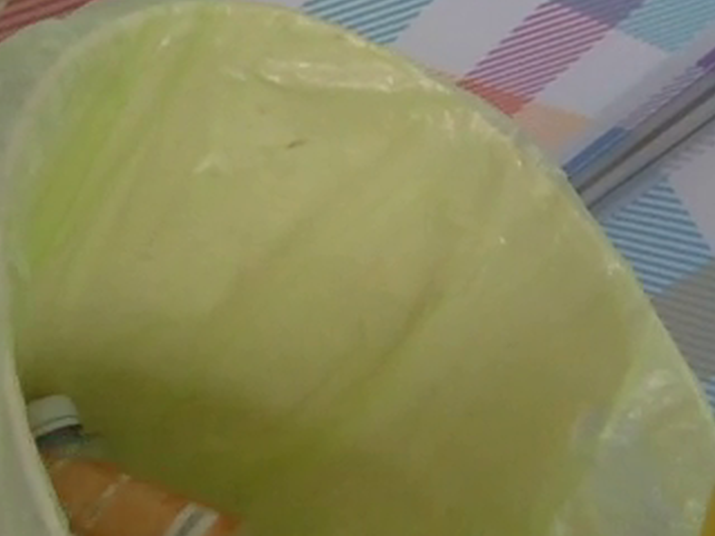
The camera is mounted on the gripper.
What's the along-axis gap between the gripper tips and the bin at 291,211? 10.5 in.
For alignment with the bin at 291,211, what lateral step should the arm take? 0.6 in right.
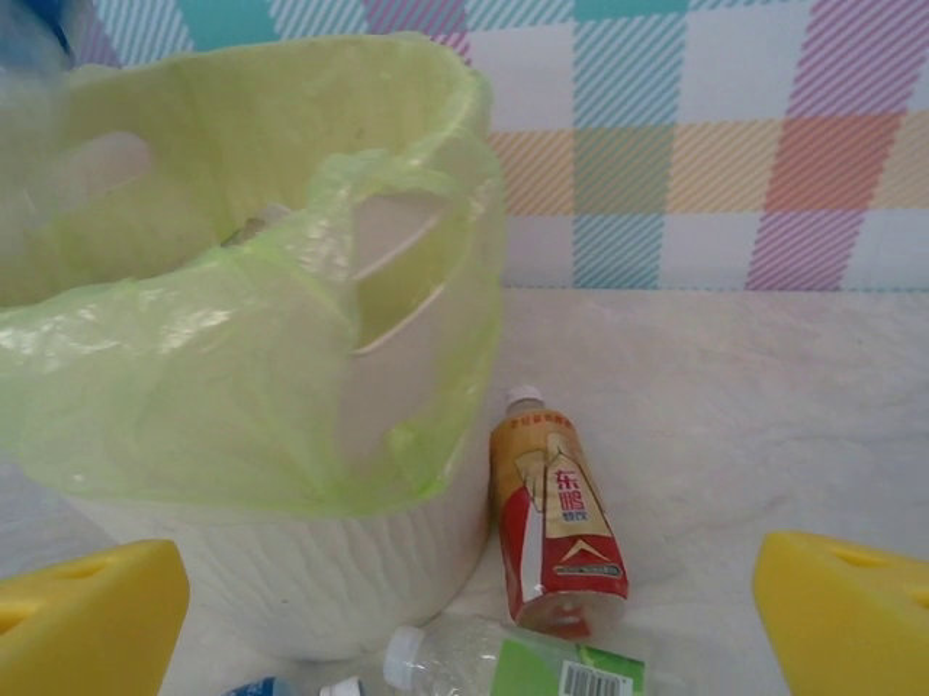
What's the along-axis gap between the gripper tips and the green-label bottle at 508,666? 4.8 in.
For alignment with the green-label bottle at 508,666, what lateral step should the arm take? 1.0 in right.
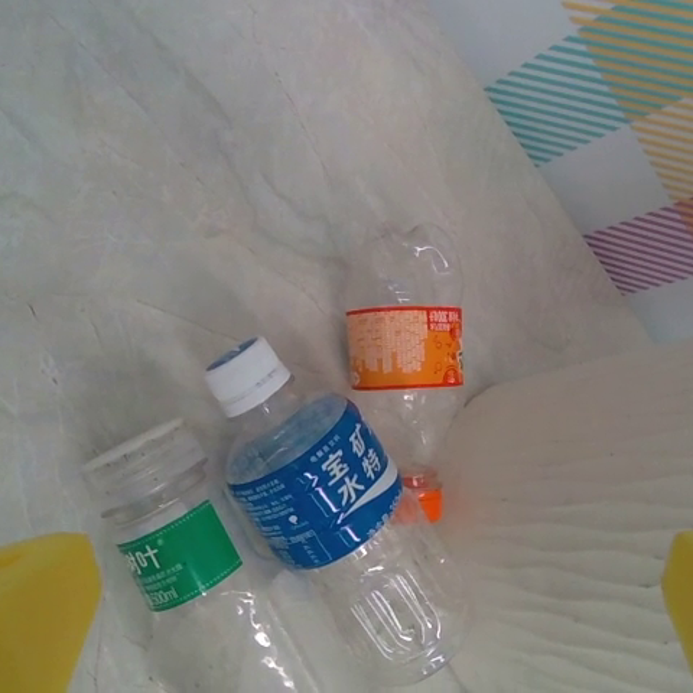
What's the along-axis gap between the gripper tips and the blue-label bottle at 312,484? 4.0 in.
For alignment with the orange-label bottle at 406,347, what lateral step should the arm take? 0.6 in right.
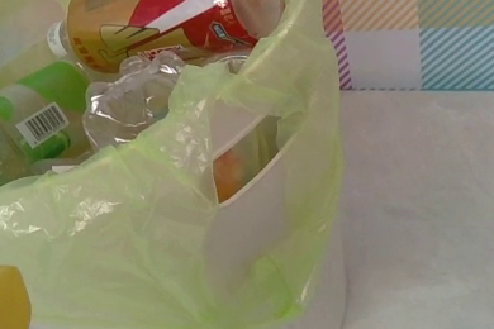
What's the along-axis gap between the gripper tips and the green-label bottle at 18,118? 7.6 in.
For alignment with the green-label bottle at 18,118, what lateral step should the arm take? 5.9 in left.
